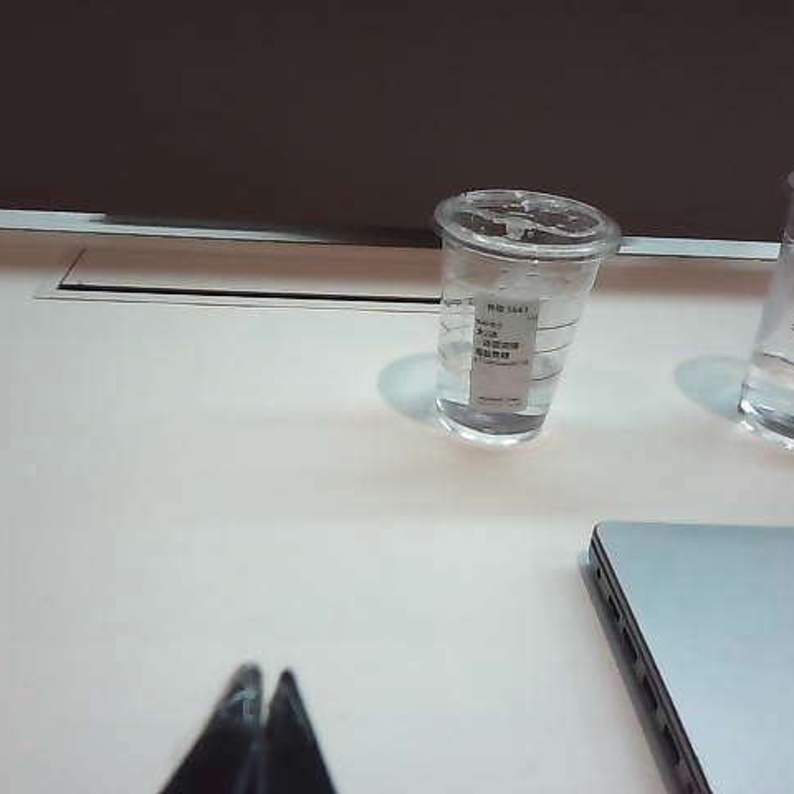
Q: Which direction in the picture, right or left, would the short labelled cup at pixel (x=521, y=316) travel if it were pushed directly away from the gripper?
A: Right
Q: Which answer, left or right, is the mistaken side of the gripper where the laptop at pixel (x=750, y=636) sits in the camera view?
A: Left
Q: Looking from the camera, where would a wedge on the laptop at pixel (x=750, y=636) stop it from drifting sideways into the short labelled cup at pixel (x=521, y=316), right or left?
A: Left
